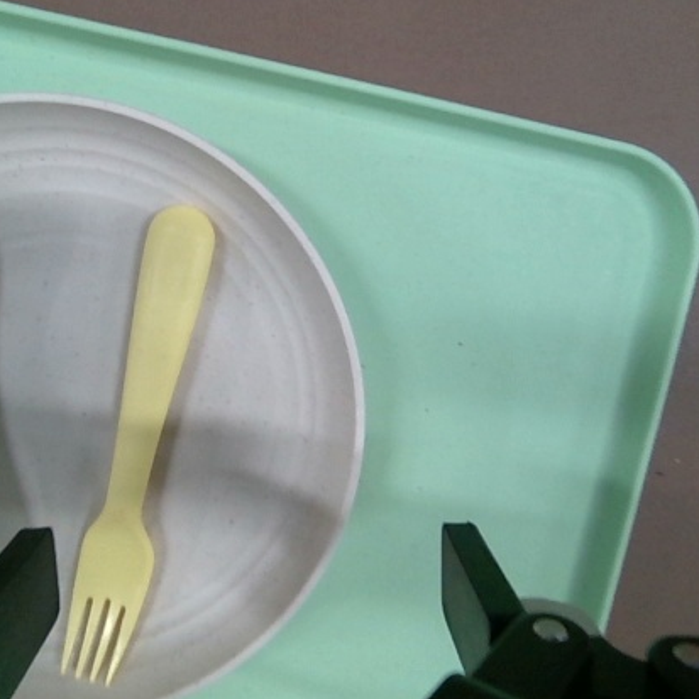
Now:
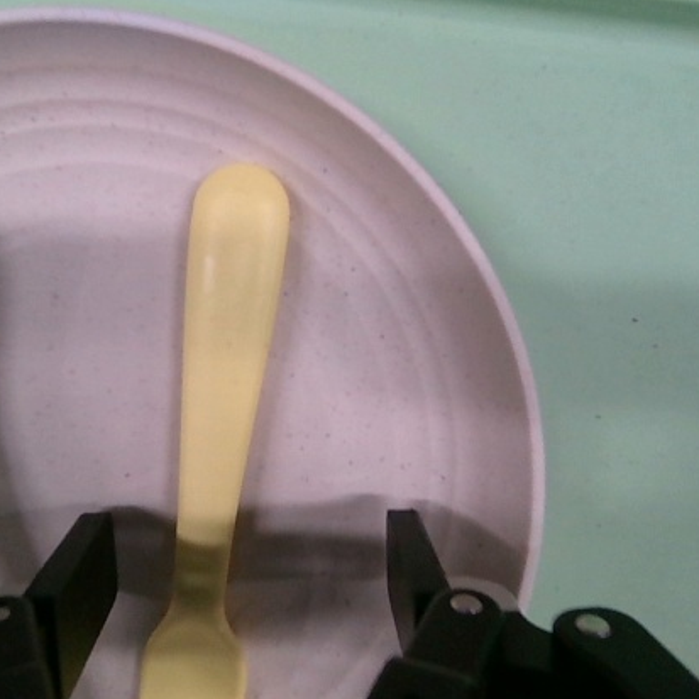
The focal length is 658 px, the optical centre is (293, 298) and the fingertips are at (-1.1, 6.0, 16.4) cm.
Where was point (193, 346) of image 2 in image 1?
[138, 330]
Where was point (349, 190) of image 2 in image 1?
[256, 232]
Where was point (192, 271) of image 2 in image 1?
[143, 277]
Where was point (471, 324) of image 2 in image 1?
[330, 334]
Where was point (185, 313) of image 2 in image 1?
[134, 306]
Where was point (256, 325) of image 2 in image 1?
[181, 319]
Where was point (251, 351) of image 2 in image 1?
[178, 338]
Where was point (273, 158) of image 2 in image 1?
[207, 204]
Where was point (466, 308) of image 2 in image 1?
[326, 325]
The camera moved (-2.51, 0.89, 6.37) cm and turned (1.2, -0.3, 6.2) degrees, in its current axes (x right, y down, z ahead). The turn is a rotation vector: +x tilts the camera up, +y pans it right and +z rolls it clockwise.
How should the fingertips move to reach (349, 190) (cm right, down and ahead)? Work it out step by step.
In image 1: (256, 232)
Lens distortion: small
Without the rotation = (256, 232) rotated by (-1.2, 0.3, -6.2) degrees = (253, 250)
Disparity in x = 253 − 349 = -96 px
Pixels from centre = 253 − 293 = -40 px
Depth = (focal length × move right − pixels from centre × move ahead) ÷ disparity = (658 × (-2.51) − (-40) × 6.37) ÷ (-96) = (-1651.58 − (-254.8)) ÷ (-96) = -1396.78 ÷ (-96) = 14.5 cm
Right of the camera = (x − centre x) × depth ÷ focal length = (349 − 293) × 14.5 ÷ 658 = 1.2 cm
Down from the camera = (y − centre y) × depth ÷ focal length = (190 − 298) × 14.5 ÷ 658 = -2.4 cm
From the fingertips = (right, down, depth) − fingertips = (1.2, -2.4, 14.5) − (-1.1, 6.0, 16.4) = (2.3, -8.4, -1.9) cm
If I closed now, would that point be between the fingertips? no
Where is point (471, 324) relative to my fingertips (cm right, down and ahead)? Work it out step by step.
In image 1: (330, 334)
Lens distortion: small
Without the rotation = (330, 334) rotated by (-1.2, 0.3, -6.2) degrees = (338, 343)
Disparity in x = 338 − 471 = -133 px
Pixels from centre = 338 − 293 = 45 px
Depth = (focal length × move right − pixels from centre × move ahead) ÷ disparity = (658 × (-2.51) − 45 × 6.37) ÷ (-133) = (-1651.58 − 286.65) ÷ (-133) = -1938.23 ÷ (-133) = 14.6 cm
Right of the camera = (x − centre x) × depth ÷ focal length = (471 − 293) × 14.6 ÷ 658 = 3.9 cm
Down from the camera = (y − centre y) × depth ÷ focal length = (324 − 298) × 14.6 ÷ 658 = 0.6 cm
From the fingertips = (right, down, depth) − fingertips = (3.9, 0.6, 14.6) − (-1.1, 6.0, 16.4) = (5.0, -5.4, -1.8) cm
If I closed now, would that point be between the fingertips? no
